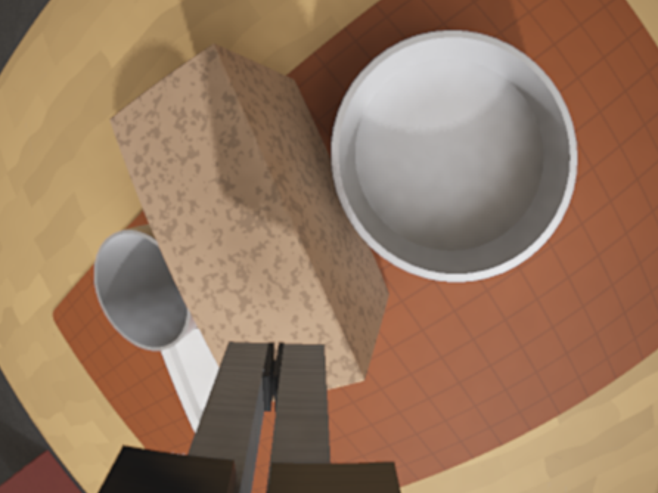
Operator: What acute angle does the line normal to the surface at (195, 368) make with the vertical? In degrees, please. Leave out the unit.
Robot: 0
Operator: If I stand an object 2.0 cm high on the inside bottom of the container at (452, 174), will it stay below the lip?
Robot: Yes
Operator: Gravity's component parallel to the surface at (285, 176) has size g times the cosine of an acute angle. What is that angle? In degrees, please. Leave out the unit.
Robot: 0
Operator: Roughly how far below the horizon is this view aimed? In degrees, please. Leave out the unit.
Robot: 70
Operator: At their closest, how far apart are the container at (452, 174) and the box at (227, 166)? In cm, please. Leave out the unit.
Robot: 0.6
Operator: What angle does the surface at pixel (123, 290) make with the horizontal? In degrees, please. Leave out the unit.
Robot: 86
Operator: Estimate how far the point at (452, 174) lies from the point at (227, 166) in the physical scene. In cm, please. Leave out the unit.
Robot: 12.1
